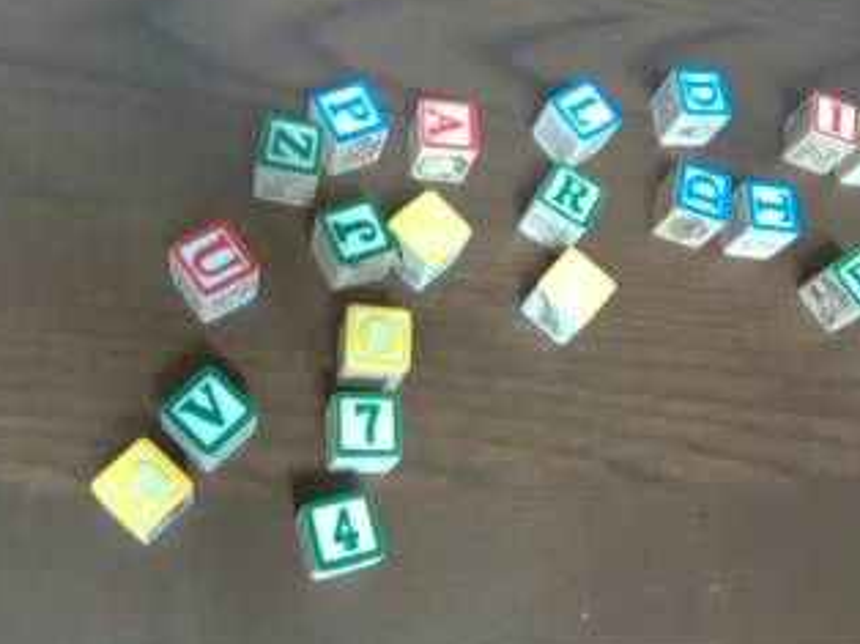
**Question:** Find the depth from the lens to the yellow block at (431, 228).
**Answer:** 42.6 centimetres from the camera.

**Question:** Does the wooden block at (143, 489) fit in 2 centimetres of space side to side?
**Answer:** no

